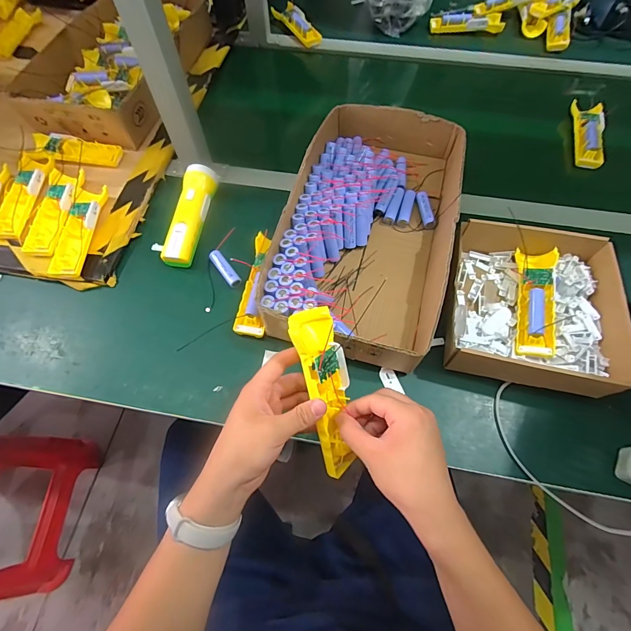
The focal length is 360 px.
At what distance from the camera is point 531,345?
0.458 meters

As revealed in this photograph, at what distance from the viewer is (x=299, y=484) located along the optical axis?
1.061m

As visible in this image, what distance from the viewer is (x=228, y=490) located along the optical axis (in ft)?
0.989

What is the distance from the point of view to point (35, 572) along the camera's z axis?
2.963ft

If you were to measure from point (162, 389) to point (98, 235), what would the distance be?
0.280 meters

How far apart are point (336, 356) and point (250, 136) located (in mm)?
868

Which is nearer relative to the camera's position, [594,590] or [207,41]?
[207,41]

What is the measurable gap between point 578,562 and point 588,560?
3.9 centimetres

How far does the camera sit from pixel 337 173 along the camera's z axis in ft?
1.822

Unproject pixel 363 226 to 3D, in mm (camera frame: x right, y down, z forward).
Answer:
(73, -136, 541)

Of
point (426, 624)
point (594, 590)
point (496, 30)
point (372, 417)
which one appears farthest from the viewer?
point (594, 590)

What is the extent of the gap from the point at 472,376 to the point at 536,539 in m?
0.903

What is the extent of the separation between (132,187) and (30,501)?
1.069 metres

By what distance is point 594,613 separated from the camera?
3.211ft

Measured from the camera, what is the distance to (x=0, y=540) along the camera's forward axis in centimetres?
104.2

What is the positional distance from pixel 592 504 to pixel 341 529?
1.052m

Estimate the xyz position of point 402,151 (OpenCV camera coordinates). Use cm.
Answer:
(15.5, -29.4, 63.7)

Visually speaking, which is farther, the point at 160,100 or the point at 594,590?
the point at 594,590

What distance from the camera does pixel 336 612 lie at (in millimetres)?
434

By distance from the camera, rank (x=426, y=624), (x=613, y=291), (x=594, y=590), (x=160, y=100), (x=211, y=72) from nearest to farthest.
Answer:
1. (x=426, y=624)
2. (x=613, y=291)
3. (x=160, y=100)
4. (x=211, y=72)
5. (x=594, y=590)

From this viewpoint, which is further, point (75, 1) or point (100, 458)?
point (100, 458)

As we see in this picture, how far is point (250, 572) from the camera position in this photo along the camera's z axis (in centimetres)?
49.5

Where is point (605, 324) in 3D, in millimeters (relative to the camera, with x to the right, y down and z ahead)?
(373, 11, 457)
